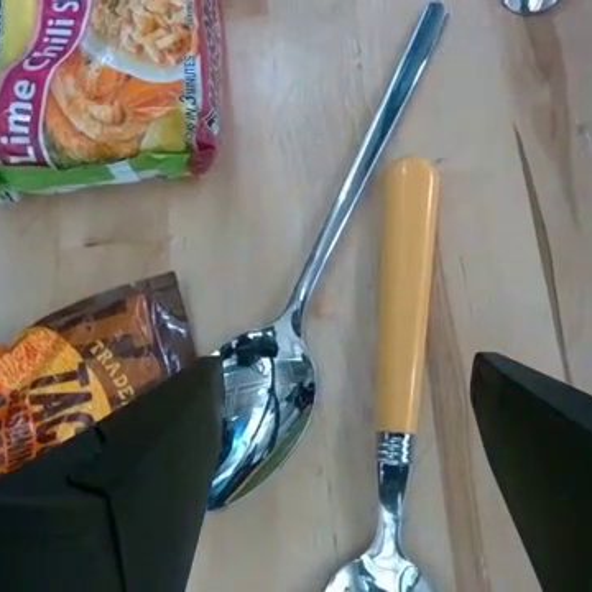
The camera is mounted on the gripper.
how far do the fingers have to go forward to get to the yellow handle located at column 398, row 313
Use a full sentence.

The along-axis distance from the fingertips to the yellow handle located at column 398, row 313 works out to 6.8 cm.

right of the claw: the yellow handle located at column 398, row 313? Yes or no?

Yes.

